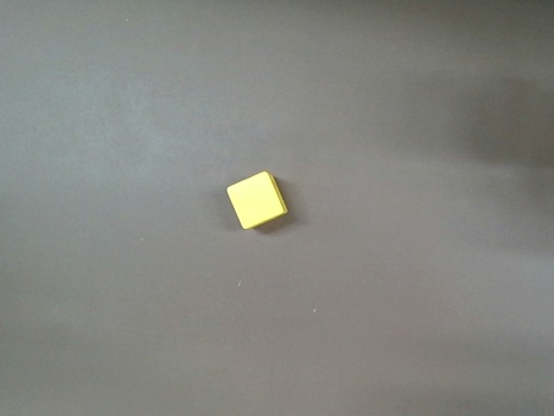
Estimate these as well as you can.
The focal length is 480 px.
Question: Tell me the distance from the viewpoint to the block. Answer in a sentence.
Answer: It's about 52 centimeters away.

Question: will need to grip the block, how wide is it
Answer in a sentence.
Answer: I'd estimate 5 centimeters.

